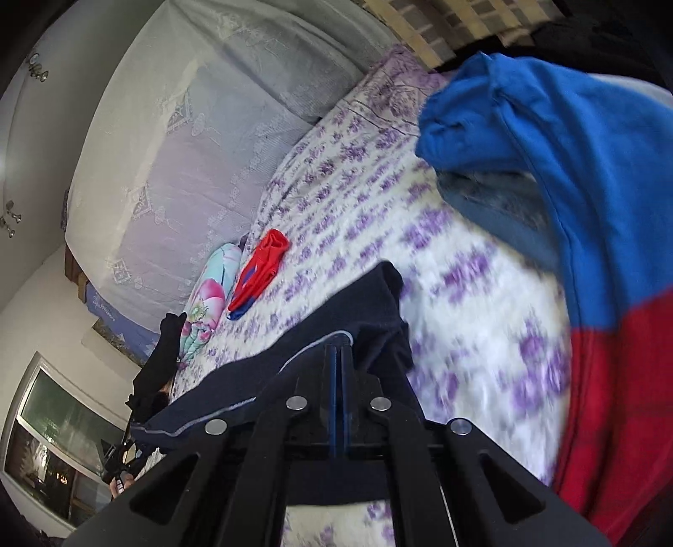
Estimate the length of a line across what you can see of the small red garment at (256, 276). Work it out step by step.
True span ≈ 27.5 cm
Edges: (232, 319), (282, 233)
Span in pixels = sqrt((282 - 232)^2 + (319 - 233)^2) = 99 px
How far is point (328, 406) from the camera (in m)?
0.08
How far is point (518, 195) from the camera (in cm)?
16.0
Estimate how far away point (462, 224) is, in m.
0.22
